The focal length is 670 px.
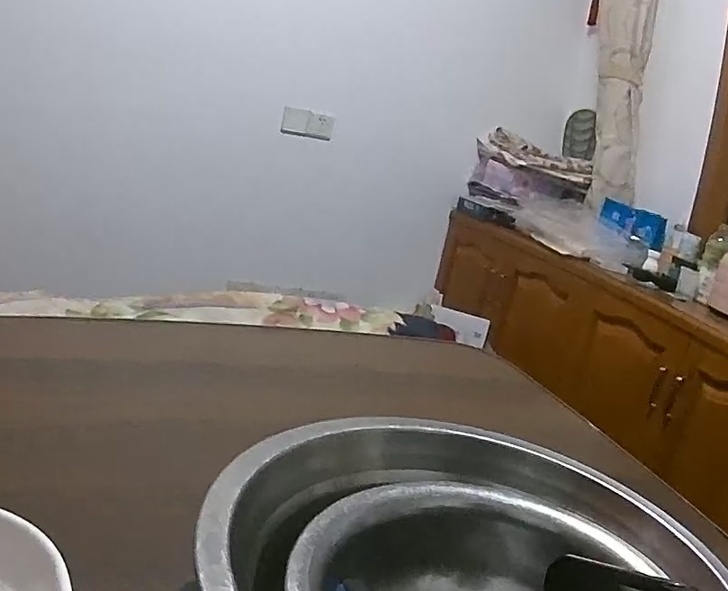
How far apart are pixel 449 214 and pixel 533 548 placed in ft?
7.469

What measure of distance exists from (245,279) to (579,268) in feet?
3.574

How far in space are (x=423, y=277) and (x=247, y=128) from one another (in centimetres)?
84.3

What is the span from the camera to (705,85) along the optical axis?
189.3cm

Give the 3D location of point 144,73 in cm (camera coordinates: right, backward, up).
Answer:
(-64.6, -193.1, 71.6)

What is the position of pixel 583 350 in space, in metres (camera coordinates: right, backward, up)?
(0.586, -1.724, -0.126)

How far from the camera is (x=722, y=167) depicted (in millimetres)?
1833

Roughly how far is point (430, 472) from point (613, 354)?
1.523m

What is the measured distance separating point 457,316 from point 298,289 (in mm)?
553

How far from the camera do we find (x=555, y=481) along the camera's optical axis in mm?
230

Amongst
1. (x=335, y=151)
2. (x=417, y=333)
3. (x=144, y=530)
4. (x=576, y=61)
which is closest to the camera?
(x=144, y=530)

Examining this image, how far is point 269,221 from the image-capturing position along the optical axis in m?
2.219

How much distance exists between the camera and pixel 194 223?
213.0cm

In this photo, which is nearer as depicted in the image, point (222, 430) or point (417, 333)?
point (222, 430)

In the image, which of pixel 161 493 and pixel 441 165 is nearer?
pixel 161 493

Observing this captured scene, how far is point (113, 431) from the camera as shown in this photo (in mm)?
310

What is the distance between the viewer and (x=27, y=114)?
181.9cm

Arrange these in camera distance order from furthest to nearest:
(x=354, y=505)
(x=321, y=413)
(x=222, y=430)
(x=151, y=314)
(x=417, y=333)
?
1. (x=417, y=333)
2. (x=151, y=314)
3. (x=321, y=413)
4. (x=222, y=430)
5. (x=354, y=505)

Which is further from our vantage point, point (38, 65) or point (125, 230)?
point (125, 230)

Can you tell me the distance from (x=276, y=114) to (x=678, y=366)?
4.653 ft

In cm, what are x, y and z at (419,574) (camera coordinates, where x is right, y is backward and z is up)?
(2.0, -20.4, -8.9)

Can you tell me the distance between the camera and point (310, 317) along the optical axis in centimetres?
145.2

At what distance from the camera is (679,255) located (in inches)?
72.42
